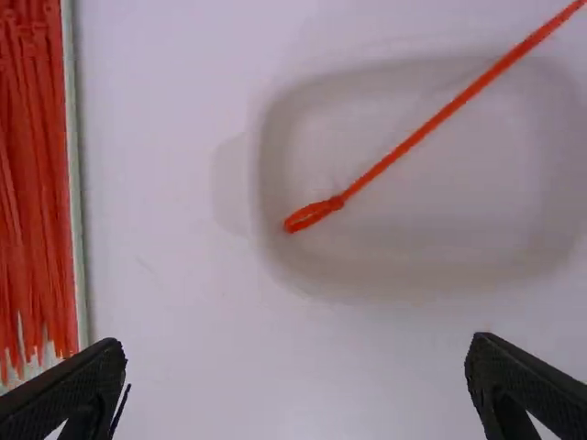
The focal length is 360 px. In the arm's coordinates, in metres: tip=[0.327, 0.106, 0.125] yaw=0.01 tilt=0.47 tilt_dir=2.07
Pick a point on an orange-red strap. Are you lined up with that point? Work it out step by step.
Orange-red strap: pixel (310, 214)
Where the gripper would land: (352, 265)
Gap right in the picture ≈ -0.029 m
Gap up in the picture ≈ 0.035 m
Picture right, in the arm's axes = (cos(yaw), sin(yaw)) = (cos(0.01), sin(0.01)) = (1.000, 0.010)
Picture up, in the arm's axes = (-sin(yaw), cos(yaw)) = (-0.010, 1.000)
Move = gap right * picture right + gap up * picture up = -0.029 * (1.000, 0.010) + 0.035 * (-0.010, 1.000) = (-0.029, 0.035) m
Goal = tip + move = (0.327, 0.106) + (-0.029, 0.035) = (0.298, 0.141) m
Length of the move = sqrt((-0.029)^2 + 0.035^2) = 0.045 m
Lined up (within 0.02 m)? 0.045 >= 0.02, so no
